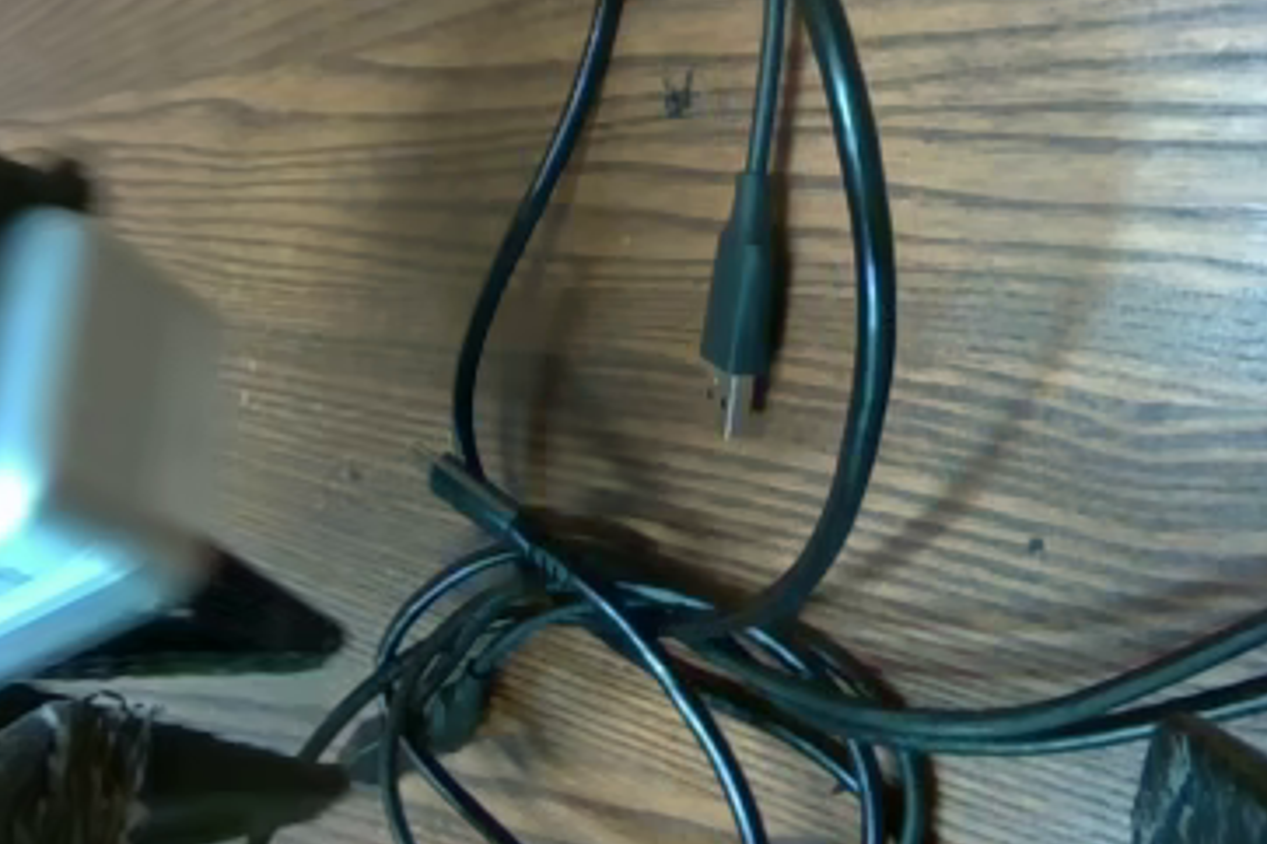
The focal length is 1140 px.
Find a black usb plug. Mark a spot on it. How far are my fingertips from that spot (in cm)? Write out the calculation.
Where the fingertips would meet: pixel (647, 768), depth ~ 9.5 cm
Black usb plug: pixel (740, 306), depth ~ 21.2 cm
Ahead = object depth - fingertip depth = 21.2 - 9.5 = 11.7 cm
Right of the fingertips ~ 1.7 cm
Down from the fingertips ~ -4.3 cm
Total distance = sqrt(ahead**2 + right**2 + down**2) = sqrt(11.7**2 + 1.7**2 + (-4.3)**2) = 12.6 cm
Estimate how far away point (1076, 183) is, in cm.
17.8
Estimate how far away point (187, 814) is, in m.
0.182
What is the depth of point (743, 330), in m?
0.212
